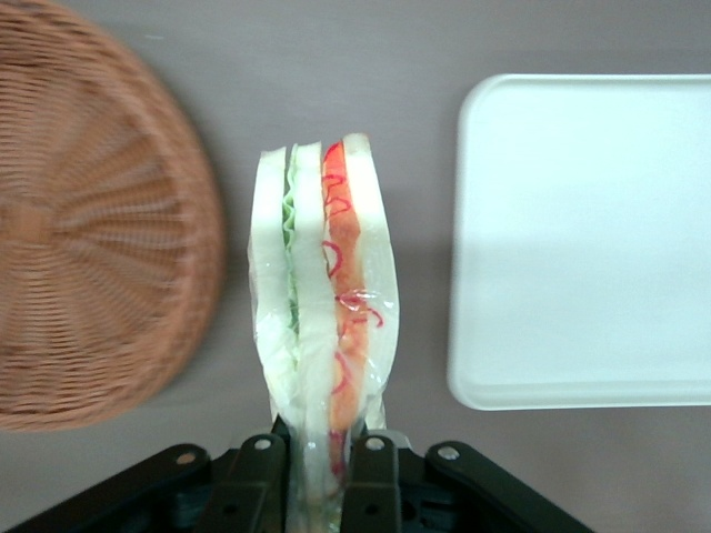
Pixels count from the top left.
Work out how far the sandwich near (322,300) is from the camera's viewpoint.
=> Approximately 14 cm.
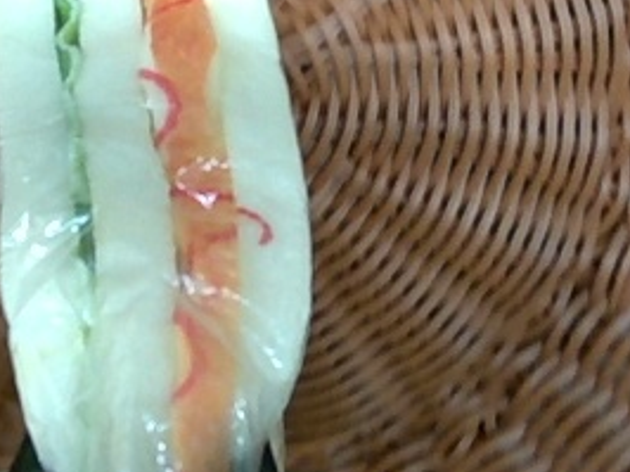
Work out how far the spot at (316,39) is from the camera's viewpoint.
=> Approximately 22 cm.
